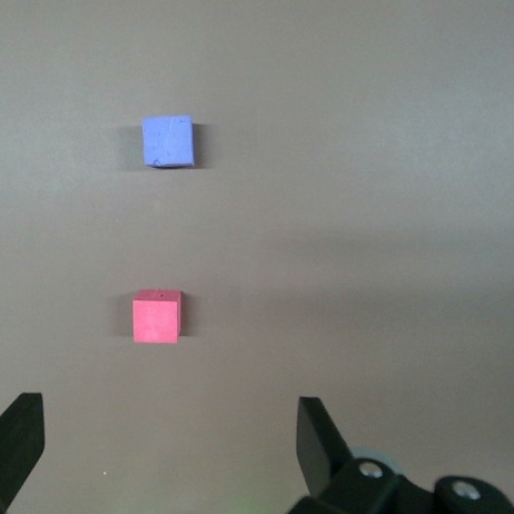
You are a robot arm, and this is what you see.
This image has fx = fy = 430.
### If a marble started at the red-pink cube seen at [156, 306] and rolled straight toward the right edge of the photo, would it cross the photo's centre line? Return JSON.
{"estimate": "yes"}

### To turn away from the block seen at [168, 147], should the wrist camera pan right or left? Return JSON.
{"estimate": "right"}

